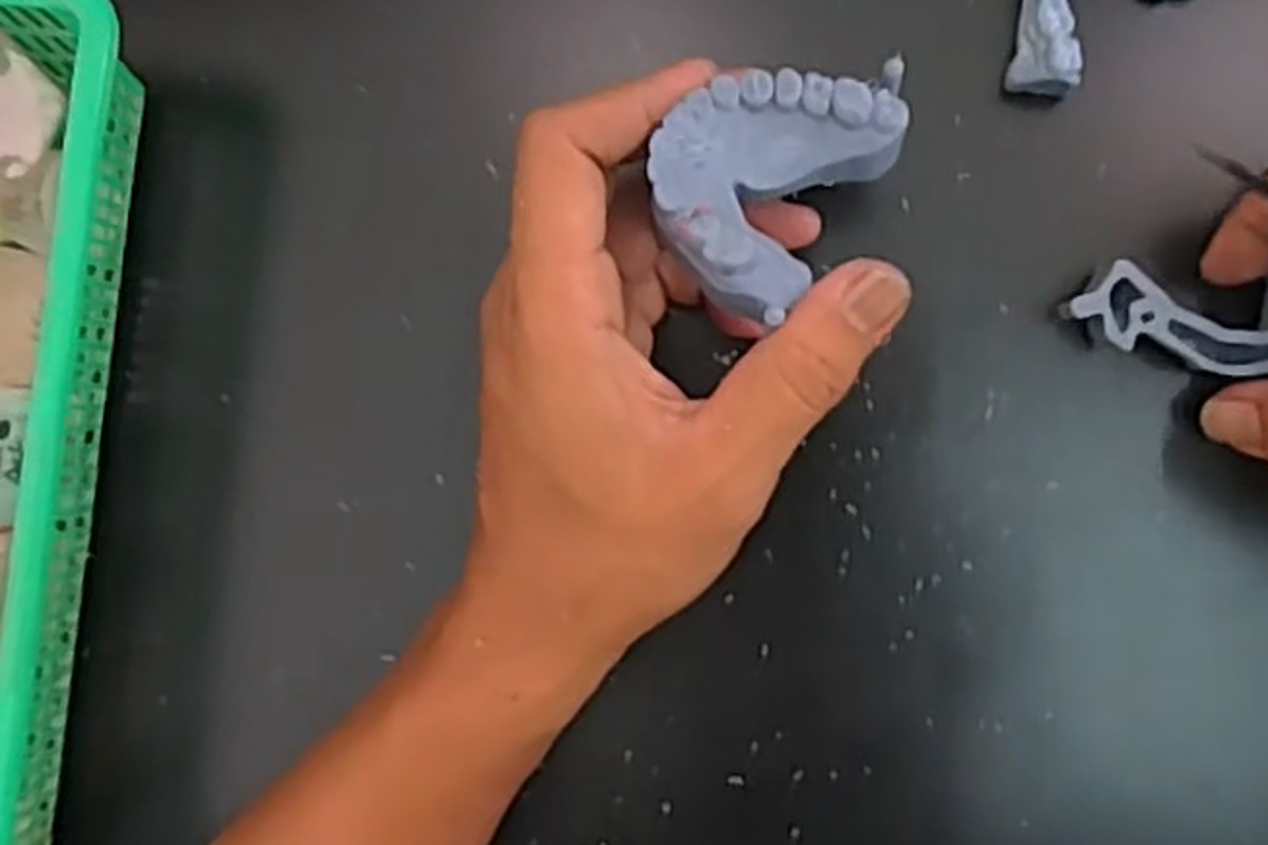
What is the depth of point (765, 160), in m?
0.293
